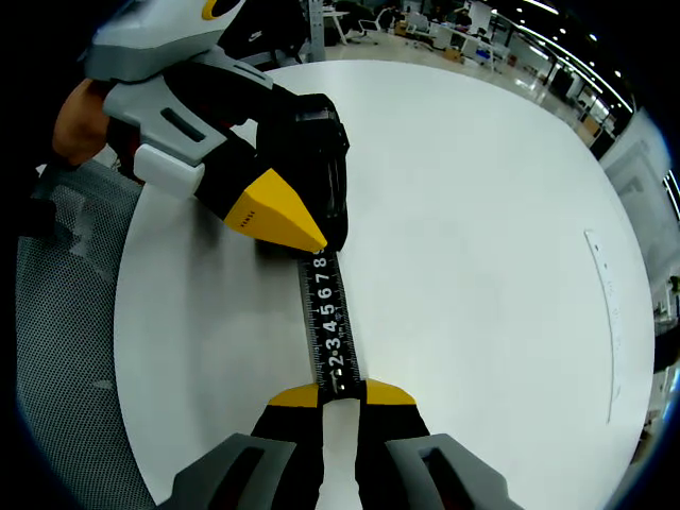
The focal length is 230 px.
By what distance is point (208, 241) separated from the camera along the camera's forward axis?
0.153 metres

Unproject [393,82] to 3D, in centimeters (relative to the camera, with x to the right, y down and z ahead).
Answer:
(7.6, -27.4, 24.0)

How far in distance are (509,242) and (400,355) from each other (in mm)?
138

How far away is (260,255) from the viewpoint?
15.0 centimetres

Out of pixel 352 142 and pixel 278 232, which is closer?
pixel 278 232

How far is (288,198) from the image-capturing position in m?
0.093

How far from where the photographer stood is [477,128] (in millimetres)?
212

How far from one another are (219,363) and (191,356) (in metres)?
0.025

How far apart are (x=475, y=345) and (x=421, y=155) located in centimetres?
17.0

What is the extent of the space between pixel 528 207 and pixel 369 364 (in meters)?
0.225

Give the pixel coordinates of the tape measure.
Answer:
[310,159]

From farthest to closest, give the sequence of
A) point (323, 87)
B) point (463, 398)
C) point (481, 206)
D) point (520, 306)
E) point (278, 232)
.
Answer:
point (323, 87)
point (481, 206)
point (520, 306)
point (463, 398)
point (278, 232)

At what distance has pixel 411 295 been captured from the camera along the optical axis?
142 millimetres

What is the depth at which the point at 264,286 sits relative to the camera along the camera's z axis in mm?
143

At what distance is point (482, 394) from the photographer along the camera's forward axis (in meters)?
0.118

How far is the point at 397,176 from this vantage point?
0.174 metres

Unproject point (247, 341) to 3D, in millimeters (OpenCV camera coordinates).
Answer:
(-61, 47, 130)

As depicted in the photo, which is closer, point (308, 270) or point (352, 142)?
point (308, 270)

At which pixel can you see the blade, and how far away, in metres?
(327, 338), 0.113 metres
